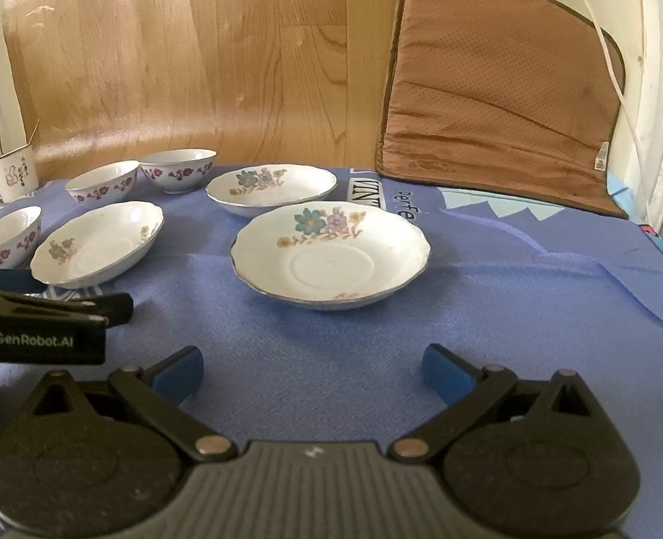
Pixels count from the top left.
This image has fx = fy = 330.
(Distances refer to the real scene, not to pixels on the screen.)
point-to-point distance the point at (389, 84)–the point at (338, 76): 6.9 cm.
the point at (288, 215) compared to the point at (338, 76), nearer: The point at (288, 215).
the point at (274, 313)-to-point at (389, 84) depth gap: 21.5 cm.
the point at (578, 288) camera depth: 18.3 cm.
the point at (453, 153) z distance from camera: 40.4 cm.
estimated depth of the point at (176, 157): 35.5 cm.
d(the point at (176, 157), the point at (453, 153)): 35.1 cm.
